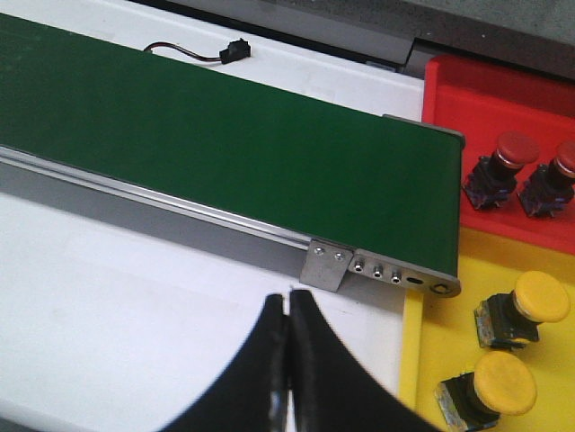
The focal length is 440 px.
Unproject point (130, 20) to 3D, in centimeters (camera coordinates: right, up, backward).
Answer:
(-20.7, 24.2, -57.6)

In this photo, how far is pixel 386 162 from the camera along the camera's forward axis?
38.3cm

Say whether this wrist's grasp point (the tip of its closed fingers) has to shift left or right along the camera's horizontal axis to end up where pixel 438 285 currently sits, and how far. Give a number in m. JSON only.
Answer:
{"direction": "right", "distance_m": 0.110}

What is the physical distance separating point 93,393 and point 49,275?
10.7cm

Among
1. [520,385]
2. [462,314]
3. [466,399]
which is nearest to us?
[520,385]

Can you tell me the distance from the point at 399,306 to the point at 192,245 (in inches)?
7.52

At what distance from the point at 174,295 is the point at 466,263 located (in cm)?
26.5

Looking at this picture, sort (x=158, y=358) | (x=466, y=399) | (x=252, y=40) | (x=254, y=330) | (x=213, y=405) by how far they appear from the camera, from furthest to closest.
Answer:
(x=252, y=40)
(x=158, y=358)
(x=466, y=399)
(x=254, y=330)
(x=213, y=405)

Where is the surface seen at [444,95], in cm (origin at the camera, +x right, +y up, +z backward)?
(19.0, 13.7, -54.7)

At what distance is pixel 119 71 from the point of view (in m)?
0.41

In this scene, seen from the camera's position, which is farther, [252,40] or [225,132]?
[252,40]

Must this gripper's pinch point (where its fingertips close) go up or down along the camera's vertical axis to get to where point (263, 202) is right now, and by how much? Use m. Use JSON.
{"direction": "up", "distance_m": 0.035}

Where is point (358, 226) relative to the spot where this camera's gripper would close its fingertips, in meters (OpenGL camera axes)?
(0.053, 0.016, -0.224)

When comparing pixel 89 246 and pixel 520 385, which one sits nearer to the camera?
pixel 520 385

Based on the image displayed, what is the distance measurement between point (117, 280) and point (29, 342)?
0.246ft

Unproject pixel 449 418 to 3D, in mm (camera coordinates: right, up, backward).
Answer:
(116, -154, -322)

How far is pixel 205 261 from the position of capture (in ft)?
1.28

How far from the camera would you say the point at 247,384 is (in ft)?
0.24

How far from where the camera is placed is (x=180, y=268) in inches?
15.08

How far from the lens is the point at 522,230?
40.1 centimetres

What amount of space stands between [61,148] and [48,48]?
0.431 ft

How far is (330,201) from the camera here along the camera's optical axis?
0.35 m

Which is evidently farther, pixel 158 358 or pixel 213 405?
pixel 158 358

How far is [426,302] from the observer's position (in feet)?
1.26

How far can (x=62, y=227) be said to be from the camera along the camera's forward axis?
1.289 ft

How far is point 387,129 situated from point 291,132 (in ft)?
0.30

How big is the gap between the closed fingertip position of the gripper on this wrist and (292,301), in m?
0.01
